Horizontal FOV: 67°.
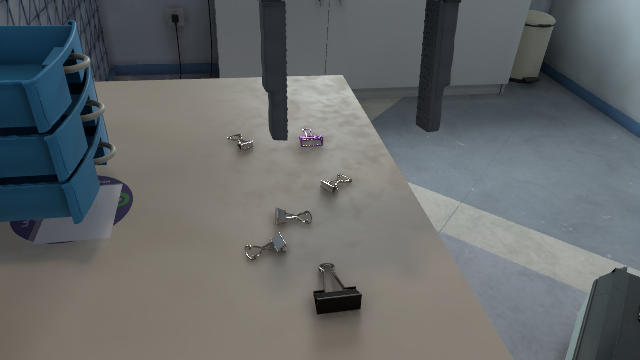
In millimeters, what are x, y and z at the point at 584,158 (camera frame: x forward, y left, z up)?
(2221, -1205, 98)

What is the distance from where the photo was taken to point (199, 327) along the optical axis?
0.43m

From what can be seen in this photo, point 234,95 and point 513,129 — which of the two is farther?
point 513,129

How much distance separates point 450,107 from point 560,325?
1.44 metres

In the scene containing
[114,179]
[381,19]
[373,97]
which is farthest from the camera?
[373,97]

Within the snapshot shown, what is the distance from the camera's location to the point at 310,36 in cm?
235.7

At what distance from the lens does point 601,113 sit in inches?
103.81

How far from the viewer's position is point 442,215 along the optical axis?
1.81m

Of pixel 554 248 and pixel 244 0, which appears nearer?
pixel 554 248

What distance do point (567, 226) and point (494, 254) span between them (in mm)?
364

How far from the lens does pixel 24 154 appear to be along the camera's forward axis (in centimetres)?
41.3

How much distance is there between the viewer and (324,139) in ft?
2.35

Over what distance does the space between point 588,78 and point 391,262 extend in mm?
2733

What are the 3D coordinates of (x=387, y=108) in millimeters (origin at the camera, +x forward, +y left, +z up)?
(2551, -353, 374)

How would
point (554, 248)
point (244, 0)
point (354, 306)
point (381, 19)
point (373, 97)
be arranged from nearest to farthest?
point (354, 306)
point (554, 248)
point (244, 0)
point (381, 19)
point (373, 97)

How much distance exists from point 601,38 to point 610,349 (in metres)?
2.16

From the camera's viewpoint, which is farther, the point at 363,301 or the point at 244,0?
the point at 244,0

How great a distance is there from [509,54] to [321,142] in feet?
7.43

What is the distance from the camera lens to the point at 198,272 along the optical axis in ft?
1.58

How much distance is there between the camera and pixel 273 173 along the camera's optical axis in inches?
24.94

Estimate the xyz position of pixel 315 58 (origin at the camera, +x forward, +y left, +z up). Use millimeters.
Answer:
(2425, 22, 604)

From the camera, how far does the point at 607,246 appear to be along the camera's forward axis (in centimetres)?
171.3

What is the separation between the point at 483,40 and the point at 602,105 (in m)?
0.75
